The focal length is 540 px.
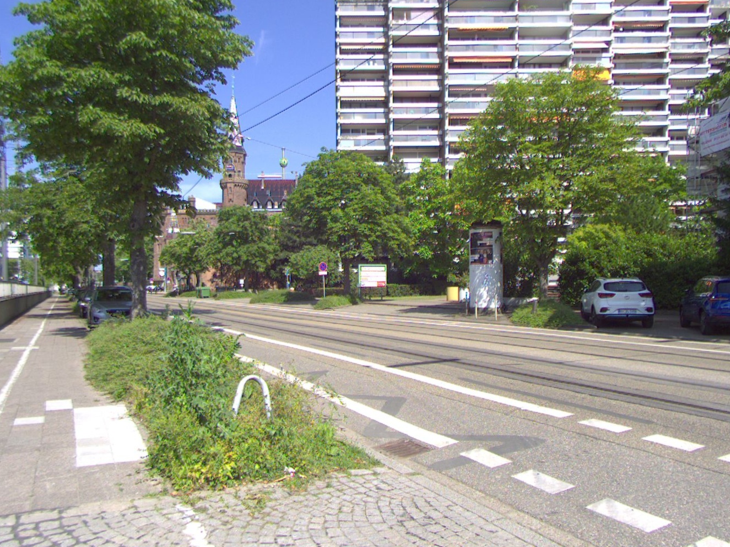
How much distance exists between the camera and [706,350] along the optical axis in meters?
11.6

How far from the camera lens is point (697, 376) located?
8.27 m

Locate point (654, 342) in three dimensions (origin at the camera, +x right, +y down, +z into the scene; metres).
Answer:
(6.88, 1.59, 13.22)

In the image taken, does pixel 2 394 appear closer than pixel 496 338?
Yes

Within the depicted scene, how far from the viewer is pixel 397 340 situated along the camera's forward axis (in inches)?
527

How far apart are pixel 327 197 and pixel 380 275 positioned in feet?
45.4

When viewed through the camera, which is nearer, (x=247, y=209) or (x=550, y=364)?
(x=550, y=364)

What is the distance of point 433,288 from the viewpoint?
162 ft

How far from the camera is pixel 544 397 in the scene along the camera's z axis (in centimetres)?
708

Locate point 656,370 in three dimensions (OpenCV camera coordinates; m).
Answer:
(4.65, 1.50, 8.86)

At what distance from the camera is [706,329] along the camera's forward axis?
16.2 meters

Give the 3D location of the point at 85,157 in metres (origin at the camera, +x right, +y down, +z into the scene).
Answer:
(-7.89, -3.15, 15.08)

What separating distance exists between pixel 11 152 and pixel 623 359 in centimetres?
2535

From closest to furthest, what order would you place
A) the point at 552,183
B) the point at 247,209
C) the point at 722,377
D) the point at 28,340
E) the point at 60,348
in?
the point at 722,377 → the point at 60,348 → the point at 28,340 → the point at 552,183 → the point at 247,209

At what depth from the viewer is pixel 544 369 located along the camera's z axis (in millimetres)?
8943

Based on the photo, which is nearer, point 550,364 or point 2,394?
point 2,394

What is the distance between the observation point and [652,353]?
1094 centimetres

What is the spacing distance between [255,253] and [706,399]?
191 ft

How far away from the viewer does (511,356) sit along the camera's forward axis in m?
10.5

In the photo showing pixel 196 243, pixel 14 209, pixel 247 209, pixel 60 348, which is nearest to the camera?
pixel 60 348

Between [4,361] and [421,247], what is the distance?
39.5m

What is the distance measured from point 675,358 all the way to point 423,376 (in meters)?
5.05

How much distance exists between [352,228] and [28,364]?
95.3ft
